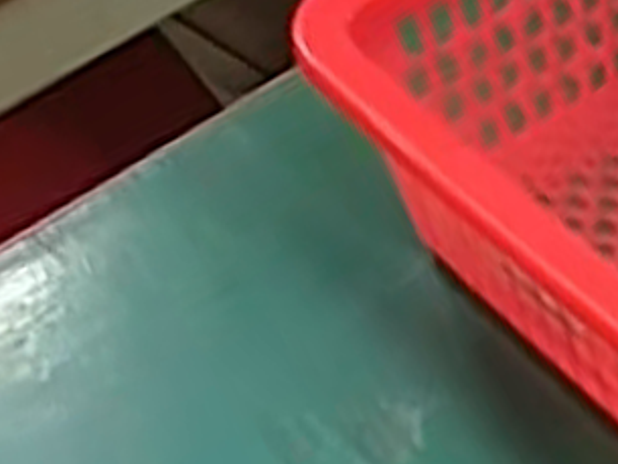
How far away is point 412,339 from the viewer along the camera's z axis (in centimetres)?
35.0

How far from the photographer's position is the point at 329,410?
333 millimetres

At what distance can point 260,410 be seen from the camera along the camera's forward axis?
339 mm

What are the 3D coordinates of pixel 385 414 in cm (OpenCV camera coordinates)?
(1.6, 3.8, 33.3)

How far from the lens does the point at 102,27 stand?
0.515 metres

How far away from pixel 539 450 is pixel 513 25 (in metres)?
0.101

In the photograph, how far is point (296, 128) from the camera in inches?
15.96

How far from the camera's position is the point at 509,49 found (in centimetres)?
36.8

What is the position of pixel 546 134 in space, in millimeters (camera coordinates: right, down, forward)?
(58, -24, 385)

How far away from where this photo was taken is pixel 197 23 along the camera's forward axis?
1.792 ft

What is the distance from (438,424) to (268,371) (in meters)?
0.039

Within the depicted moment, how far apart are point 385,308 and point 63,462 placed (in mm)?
76

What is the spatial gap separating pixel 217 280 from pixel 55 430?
0.171ft

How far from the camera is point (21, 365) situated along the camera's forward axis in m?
0.361

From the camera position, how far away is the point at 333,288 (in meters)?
0.363

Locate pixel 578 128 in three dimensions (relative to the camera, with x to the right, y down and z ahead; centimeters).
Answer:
(6.6, -2.6, 38.8)
